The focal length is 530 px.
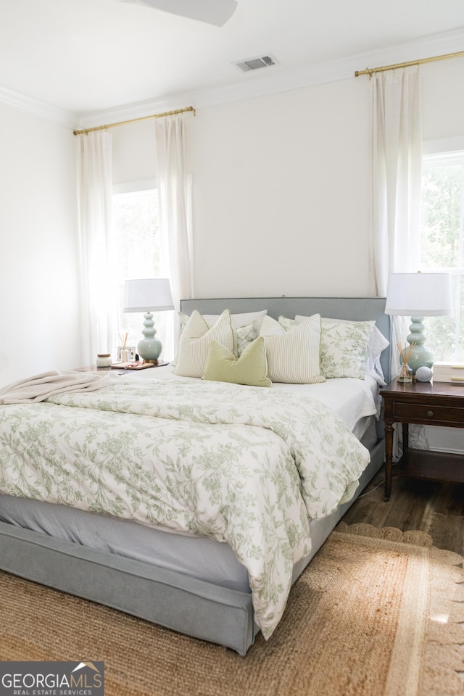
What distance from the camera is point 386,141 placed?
3.69 meters

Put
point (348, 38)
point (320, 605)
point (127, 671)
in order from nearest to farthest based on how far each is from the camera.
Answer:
point (127, 671)
point (320, 605)
point (348, 38)

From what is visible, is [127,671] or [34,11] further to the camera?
[34,11]

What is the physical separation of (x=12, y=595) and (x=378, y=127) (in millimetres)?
3541

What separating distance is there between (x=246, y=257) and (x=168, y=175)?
38.7 inches

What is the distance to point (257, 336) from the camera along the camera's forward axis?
3.81m

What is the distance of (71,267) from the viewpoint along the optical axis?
16.5ft

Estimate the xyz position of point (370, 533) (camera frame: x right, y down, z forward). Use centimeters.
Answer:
(71, 96, 276)

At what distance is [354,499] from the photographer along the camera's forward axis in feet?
10.3

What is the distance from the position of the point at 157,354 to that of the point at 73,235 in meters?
1.57

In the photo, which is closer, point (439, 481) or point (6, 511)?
point (6, 511)

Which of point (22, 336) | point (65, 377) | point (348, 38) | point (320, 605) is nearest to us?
point (320, 605)

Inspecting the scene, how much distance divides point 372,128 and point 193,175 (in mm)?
1520

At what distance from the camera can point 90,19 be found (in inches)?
127

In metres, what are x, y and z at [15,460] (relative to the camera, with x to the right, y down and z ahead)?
(-0.95, 0.49, 2.34)

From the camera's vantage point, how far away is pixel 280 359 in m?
3.36

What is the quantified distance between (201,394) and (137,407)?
0.39 metres

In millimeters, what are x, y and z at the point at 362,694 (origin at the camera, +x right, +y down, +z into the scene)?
(410, 1093, 1681)

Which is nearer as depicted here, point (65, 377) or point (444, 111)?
point (65, 377)

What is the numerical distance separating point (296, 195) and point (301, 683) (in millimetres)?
3297

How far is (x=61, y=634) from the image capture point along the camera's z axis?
198 cm

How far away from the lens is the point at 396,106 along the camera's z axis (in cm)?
364

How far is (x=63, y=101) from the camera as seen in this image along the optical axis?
15.0 ft
